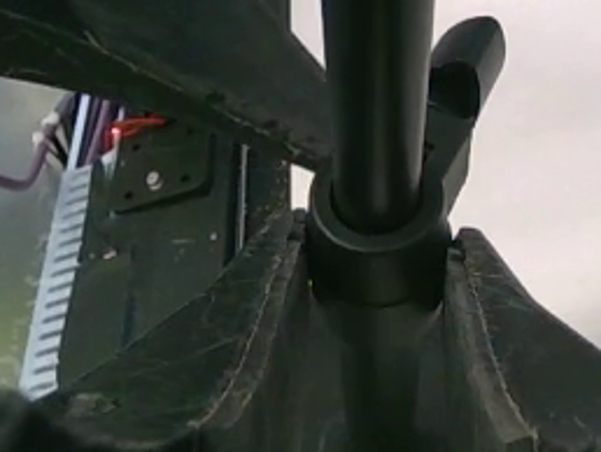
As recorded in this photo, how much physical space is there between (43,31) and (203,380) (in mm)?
121

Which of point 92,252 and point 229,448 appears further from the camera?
point 92,252

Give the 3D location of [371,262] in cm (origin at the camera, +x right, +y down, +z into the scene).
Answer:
(1.0, 0.5, 12.5)

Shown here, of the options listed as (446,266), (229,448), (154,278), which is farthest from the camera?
(154,278)

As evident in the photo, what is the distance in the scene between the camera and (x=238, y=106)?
19.1 centimetres

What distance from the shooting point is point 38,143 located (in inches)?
25.78

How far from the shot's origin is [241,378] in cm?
8.6

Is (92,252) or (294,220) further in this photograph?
(92,252)

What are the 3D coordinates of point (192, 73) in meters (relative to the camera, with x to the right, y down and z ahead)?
(-0.022, -0.032, 0.191)

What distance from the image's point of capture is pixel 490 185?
0.479 meters

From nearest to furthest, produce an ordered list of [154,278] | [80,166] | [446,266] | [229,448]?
1. [229,448]
2. [446,266]
3. [154,278]
4. [80,166]

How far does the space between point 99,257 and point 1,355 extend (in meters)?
0.078

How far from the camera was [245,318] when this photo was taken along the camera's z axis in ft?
0.335

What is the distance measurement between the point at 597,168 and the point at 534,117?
0.052 m

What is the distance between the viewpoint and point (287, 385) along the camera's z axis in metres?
0.115

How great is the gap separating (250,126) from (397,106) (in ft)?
0.296

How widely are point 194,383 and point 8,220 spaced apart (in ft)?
1.902

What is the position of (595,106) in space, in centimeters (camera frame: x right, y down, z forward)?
(15.9, -6.4, 47.7)

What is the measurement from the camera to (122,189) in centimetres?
59.0

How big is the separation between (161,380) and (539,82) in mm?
454

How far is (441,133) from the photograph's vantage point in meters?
0.136

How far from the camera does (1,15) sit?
18.2 centimetres
